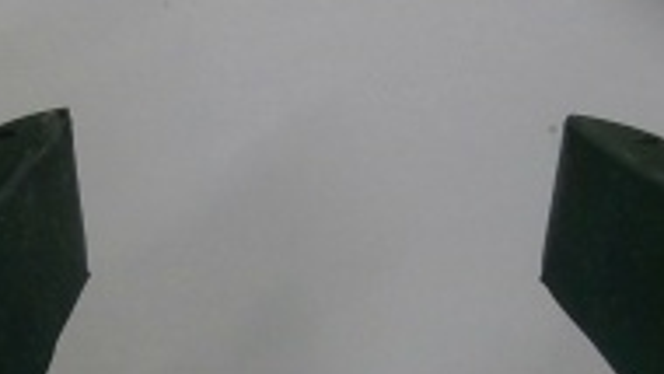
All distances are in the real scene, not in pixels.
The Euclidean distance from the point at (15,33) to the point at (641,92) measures 7.2 inches.
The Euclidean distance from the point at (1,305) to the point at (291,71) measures 5.4 inches.
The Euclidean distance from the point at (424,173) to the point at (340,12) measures 2.2 inches.
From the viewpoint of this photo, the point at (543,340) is 7.5 inches away.
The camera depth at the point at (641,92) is 9.5 inches.
